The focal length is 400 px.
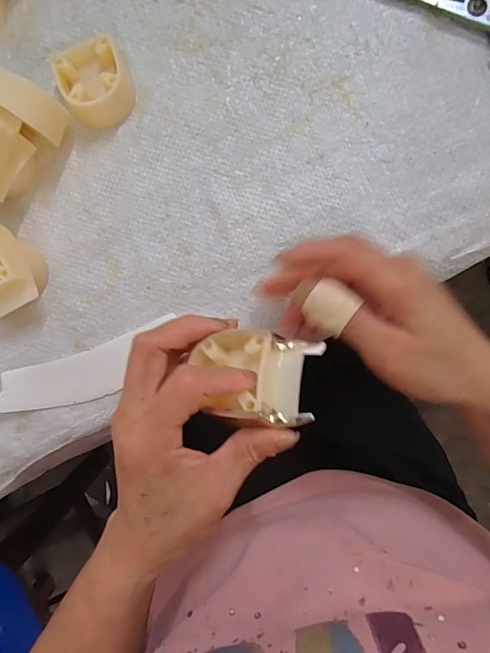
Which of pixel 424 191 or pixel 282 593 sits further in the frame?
pixel 424 191

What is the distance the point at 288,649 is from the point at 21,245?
0.937 ft

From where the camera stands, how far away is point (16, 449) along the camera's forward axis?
28.4 cm

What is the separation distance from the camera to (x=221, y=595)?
0.793 feet

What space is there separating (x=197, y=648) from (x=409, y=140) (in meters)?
0.336

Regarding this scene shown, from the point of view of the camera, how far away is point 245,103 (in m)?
0.279

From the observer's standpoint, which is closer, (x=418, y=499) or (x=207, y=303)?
(x=207, y=303)

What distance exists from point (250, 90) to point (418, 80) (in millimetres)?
113

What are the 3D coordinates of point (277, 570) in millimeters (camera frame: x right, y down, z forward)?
(19, 149, 245)

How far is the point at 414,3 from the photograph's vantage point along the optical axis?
0.890 ft

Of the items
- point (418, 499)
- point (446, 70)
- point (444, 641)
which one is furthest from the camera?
point (418, 499)

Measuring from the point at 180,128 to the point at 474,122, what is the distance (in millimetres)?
196

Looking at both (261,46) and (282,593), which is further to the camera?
(261,46)

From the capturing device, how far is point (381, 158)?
0.274m

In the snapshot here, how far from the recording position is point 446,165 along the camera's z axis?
271 mm

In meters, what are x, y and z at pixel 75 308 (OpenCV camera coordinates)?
(-0.121, -0.013, 0.284)

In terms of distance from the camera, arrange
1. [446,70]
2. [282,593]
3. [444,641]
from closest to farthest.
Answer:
1. [444,641]
2. [282,593]
3. [446,70]

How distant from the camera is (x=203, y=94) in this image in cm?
28.1

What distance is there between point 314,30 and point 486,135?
135 mm

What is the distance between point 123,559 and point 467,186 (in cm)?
30.2

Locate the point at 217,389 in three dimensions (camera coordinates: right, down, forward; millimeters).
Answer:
(-13, 30, 188)

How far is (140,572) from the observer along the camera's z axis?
0.205 metres

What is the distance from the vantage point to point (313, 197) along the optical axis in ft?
0.903
